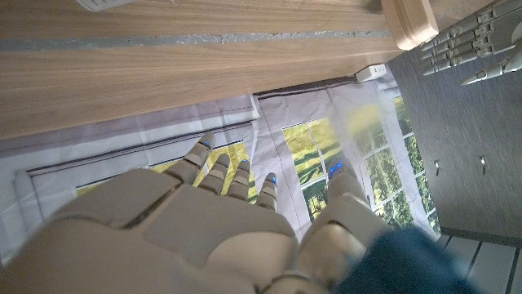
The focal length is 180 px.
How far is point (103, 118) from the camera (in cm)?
40.0
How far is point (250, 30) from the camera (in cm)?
30.0
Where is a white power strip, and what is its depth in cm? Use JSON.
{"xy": [373, 72], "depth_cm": 84.0}
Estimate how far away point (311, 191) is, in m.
0.63
